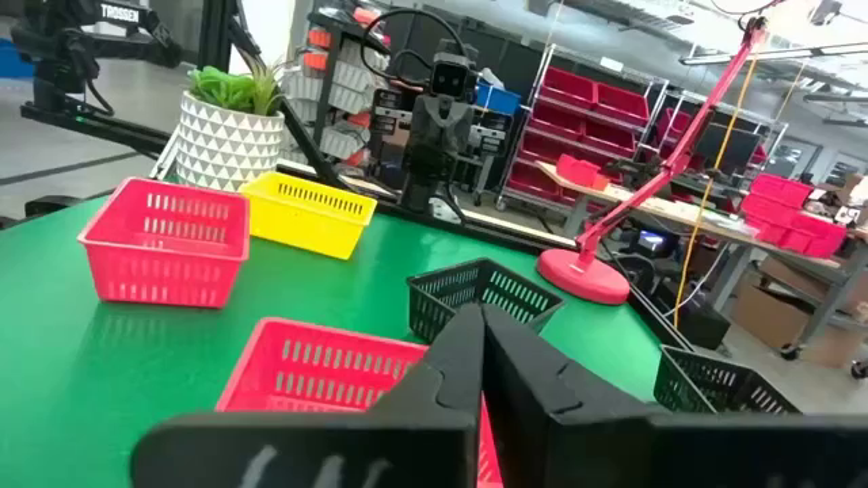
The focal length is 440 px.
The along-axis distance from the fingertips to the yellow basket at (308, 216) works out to 38.3 cm.
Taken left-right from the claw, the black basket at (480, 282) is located 3.9 cm right.
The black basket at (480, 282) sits 51.2 cm from the camera.
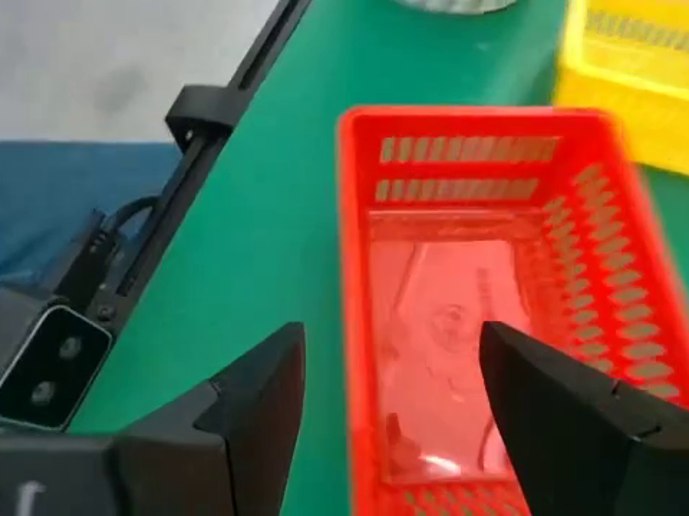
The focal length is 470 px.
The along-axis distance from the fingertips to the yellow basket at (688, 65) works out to 20.3 cm.
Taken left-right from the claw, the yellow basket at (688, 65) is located 19.1 cm right.
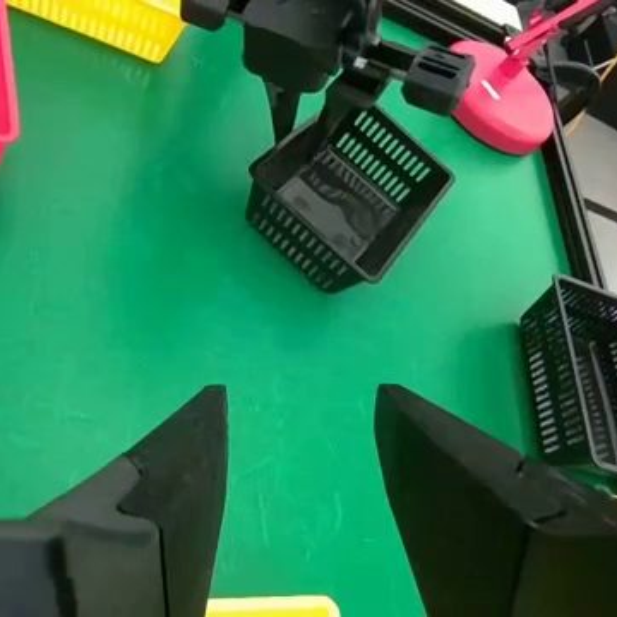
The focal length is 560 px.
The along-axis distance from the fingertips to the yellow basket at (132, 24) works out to 35.7 cm.
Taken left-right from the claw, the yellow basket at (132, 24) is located 9.6 cm left.
